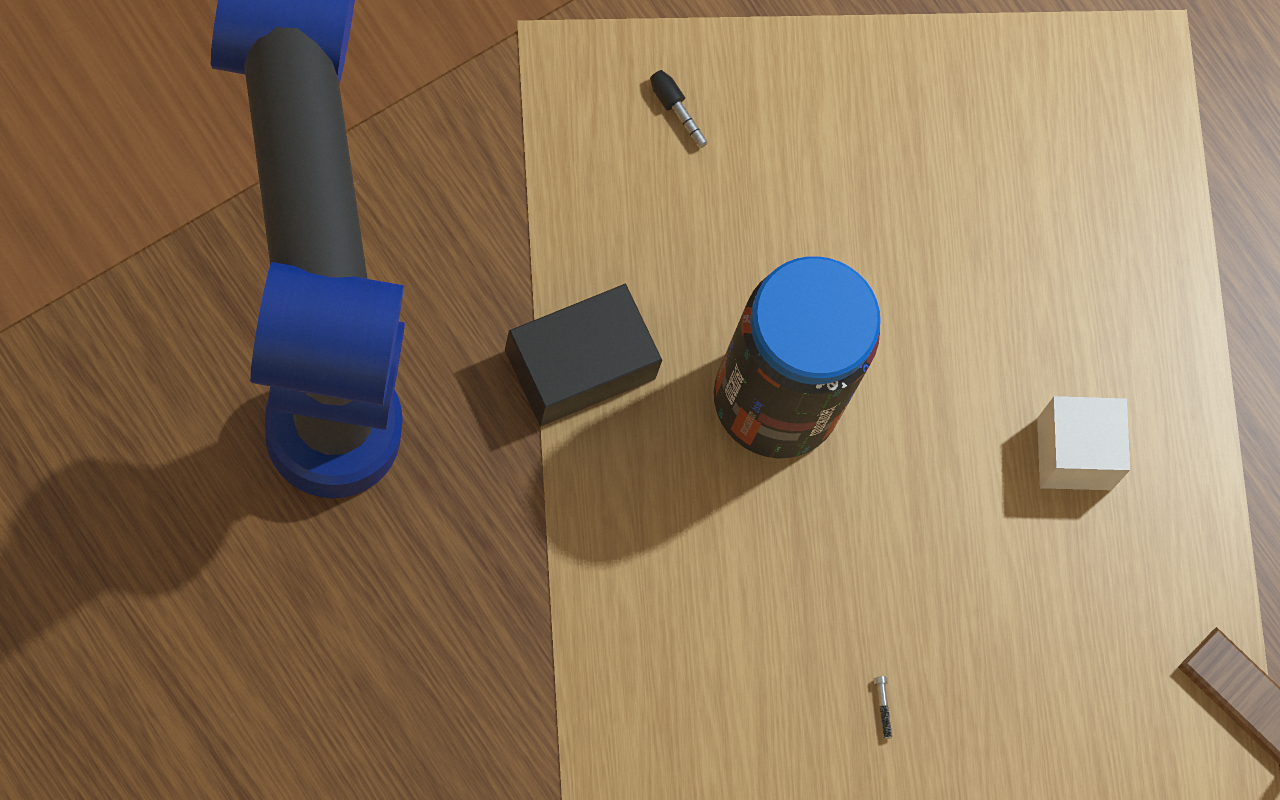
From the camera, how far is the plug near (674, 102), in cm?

186 centimeters

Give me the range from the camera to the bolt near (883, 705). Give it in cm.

177 centimeters

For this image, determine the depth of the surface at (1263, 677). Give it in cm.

179 centimeters

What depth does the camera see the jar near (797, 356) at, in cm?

168 centimeters

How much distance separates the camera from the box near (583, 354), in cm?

178 centimeters

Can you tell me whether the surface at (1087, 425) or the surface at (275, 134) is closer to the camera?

the surface at (275, 134)

